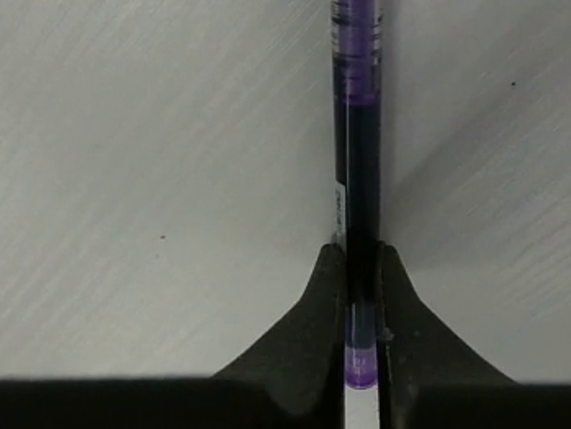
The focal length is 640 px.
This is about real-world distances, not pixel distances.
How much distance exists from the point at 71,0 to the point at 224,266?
0.068m

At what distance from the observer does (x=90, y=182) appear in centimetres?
15.3

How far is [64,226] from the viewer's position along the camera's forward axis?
0.162 meters

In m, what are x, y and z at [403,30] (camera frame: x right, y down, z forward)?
(0.023, -0.036, 0.121)

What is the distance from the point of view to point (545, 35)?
116 millimetres

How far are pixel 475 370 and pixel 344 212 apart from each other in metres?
0.062

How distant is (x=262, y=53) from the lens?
0.129m

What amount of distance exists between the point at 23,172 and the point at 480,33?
0.351ft

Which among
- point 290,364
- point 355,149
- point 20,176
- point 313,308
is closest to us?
point 290,364

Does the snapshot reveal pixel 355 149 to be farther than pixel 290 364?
Yes

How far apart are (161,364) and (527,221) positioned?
104mm

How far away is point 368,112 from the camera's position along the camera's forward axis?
126 millimetres

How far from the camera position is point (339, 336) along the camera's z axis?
0.097 meters

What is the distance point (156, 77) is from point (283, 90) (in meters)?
0.027

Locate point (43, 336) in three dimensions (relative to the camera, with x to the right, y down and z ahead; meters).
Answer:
(-0.064, 0.032, 0.183)

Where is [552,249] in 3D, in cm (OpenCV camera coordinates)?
(6.1, 0.8, 14.0)

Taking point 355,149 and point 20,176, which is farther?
point 20,176

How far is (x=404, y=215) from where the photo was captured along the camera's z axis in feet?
0.468

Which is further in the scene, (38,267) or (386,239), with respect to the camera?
(38,267)

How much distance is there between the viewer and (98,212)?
0.157m

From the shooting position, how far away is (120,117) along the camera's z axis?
0.468ft

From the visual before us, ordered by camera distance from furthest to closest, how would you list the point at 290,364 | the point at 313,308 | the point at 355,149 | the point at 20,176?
1. the point at 20,176
2. the point at 355,149
3. the point at 313,308
4. the point at 290,364
